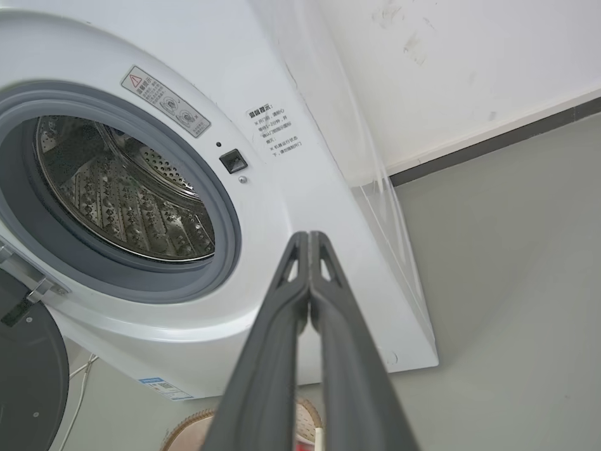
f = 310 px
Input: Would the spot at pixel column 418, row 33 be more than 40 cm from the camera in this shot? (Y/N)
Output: Y
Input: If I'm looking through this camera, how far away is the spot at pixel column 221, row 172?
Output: The estimated depth of the spot at pixel column 221, row 172 from the camera is 33.8 cm.
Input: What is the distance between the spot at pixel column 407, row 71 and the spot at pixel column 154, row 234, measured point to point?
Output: The spot at pixel column 154, row 234 lies at a distance from the spot at pixel column 407, row 71 of about 73.8 cm.
